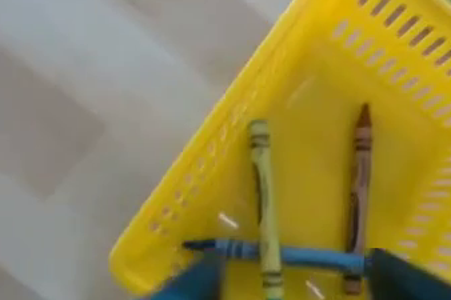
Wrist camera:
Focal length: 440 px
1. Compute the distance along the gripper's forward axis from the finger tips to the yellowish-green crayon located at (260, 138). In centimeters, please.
9.5 centimeters
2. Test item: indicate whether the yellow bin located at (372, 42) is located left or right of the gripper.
Right
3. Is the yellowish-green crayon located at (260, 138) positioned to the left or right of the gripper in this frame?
Left
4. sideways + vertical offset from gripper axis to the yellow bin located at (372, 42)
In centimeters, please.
3.7 centimeters to the right and 5.3 centimeters up
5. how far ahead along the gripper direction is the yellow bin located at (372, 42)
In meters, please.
0.110 meters
